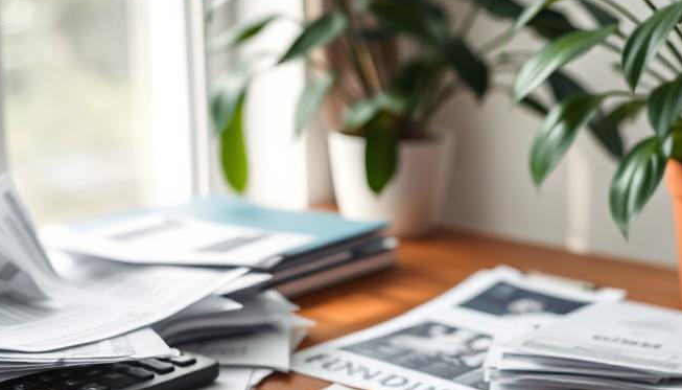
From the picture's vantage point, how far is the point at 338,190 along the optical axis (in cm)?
145

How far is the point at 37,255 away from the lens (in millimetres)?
1064

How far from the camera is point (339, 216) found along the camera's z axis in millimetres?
1330

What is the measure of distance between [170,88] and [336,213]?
349mm

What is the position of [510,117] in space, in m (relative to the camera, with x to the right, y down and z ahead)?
(0.25, -0.11, 1.58)

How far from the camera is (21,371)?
2.78ft

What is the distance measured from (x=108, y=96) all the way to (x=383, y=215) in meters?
1.99

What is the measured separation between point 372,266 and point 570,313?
274mm

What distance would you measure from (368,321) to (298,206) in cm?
49

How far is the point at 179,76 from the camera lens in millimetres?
1556

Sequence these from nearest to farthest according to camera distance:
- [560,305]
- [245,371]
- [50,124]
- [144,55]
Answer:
[245,371], [560,305], [144,55], [50,124]

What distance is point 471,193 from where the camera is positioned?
1651 millimetres

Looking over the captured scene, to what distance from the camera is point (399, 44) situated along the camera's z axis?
5.42 feet

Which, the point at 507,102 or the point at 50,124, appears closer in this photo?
the point at 507,102

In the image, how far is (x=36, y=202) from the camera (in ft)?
9.91

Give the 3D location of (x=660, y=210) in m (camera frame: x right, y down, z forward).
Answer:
(0.44, 0.02, 1.46)

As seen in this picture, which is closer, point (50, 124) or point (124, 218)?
point (124, 218)

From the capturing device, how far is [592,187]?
4.98 feet

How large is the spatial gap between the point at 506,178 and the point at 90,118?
1887mm

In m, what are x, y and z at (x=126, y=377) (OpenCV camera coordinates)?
(-0.17, 0.15, 0.86)

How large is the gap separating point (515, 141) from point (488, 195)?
0.32 feet

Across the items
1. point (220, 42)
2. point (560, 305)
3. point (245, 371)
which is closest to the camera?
point (245, 371)

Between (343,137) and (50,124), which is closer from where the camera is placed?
(343,137)
